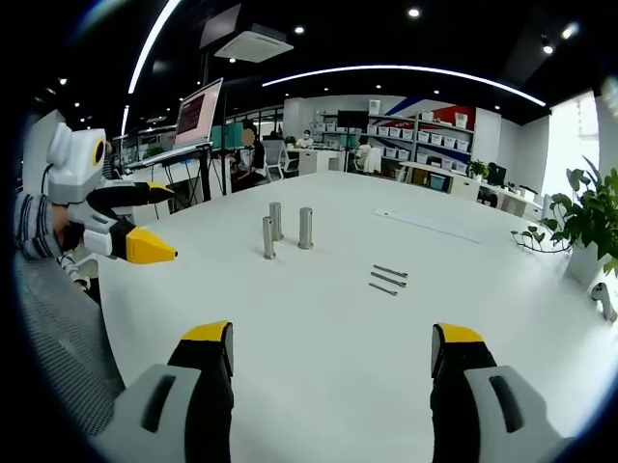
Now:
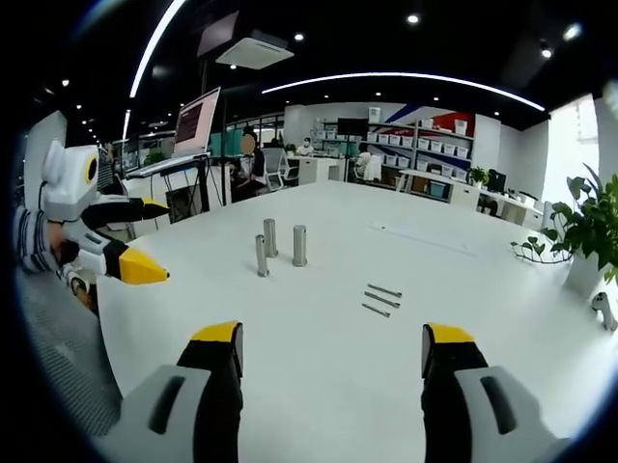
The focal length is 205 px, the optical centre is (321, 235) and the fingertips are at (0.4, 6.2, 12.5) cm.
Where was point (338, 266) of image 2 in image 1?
[343, 249]
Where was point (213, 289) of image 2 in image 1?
[219, 273]
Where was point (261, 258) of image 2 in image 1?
[268, 240]
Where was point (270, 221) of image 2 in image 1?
[276, 204]
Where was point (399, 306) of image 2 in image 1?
[405, 285]
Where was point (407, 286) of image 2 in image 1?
[412, 269]
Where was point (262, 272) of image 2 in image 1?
[268, 254]
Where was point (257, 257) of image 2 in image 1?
[264, 239]
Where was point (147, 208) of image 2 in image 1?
[153, 192]
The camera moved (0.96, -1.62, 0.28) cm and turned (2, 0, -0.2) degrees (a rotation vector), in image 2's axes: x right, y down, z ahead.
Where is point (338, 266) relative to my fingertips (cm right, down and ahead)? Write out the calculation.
Match in image 1: (343, 249)
Lens distortion: small
Without the rotation = (343, 249) rotated by (-2, 0, 0.2) degrees = (343, 256)
Parallax in y = 256 − 266 = -10 px
Pixels from centre = 256 − 235 = 21 px
Depth = (focal length × move down − pixels from centre × move ahead) ÷ parallax = (205 × (-1.62) − 21 × 0.28) ÷ (-10) = (-332.1 − 5.88) ÷ (-10) = -337.98 ÷ (-10) = 33.8 cm
Right of the camera = (x − centre x) × depth ÷ focal length = (338 − 321) × 33.8 ÷ 205 = 2.8 cm
Down from the camera = (y − centre y) × depth ÷ focal length = (266 − 235) × 33.8 ÷ 205 = 5.1 cm
Offset = (right, down, depth) − fingertips = (2.8, 5.1, 33.8) − (0.4, 6.2, 12.5) = (2.4, -1.1, 21.3) cm
Would the fingertips close on that exact spot? no
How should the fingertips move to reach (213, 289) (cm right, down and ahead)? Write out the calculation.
Match in image 1: (219, 273)
Lens distortion: too large to triangulate
Depth ≈ 25.3 cm
Right of the camera ≈ -15.1 cm
Down from the camera ≈ 7.6 cm
Offset = (right, down, depth) − fingertips = (-15.1, 7.6, 25.3) − (0.4, 6.2, 12.5) = (-15.5, 1.4, 12.8) cm
Would the fingertips close on that exact spot? no
